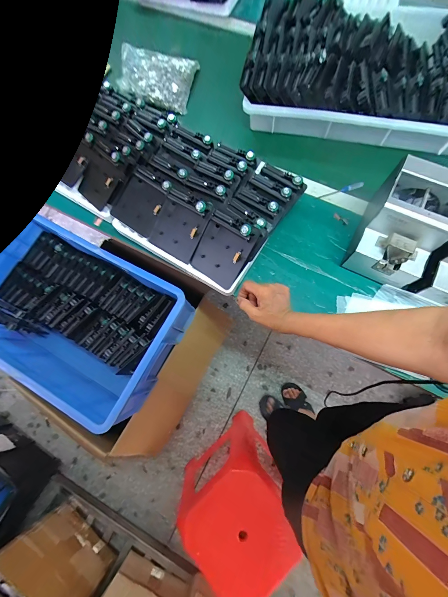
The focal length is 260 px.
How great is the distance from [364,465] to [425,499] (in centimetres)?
13.0

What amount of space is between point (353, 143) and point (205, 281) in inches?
20.74

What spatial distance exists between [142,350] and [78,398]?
18.1 cm

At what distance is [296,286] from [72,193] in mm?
582

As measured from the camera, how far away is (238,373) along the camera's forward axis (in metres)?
1.225

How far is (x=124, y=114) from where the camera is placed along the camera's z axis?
2.044 feet

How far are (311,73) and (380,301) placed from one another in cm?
49.9

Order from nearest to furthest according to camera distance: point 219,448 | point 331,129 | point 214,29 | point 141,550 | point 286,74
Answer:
point 286,74 → point 331,129 → point 214,29 → point 141,550 → point 219,448

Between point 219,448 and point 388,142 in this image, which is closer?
point 388,142

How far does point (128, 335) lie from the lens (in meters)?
0.680

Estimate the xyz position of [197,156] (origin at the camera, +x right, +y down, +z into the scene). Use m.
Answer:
(-0.060, -0.315, 0.581)

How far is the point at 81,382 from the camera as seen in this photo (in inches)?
28.82

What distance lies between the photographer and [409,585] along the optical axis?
0.184 m

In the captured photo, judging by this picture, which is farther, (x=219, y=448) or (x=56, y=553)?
(x=219, y=448)

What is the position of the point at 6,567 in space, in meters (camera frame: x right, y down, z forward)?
(-0.570, 0.704, 0.683)

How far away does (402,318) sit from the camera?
1.196ft

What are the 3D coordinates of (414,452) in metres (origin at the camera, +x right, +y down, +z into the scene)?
(0.187, 0.150, 0.256)

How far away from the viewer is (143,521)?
1.112 meters

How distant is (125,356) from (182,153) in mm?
511

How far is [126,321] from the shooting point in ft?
2.281

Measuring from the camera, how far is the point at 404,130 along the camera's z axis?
0.610 metres

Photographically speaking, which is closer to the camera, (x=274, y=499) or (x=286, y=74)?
(x=286, y=74)

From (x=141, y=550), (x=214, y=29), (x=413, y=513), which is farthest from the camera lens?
(x=141, y=550)
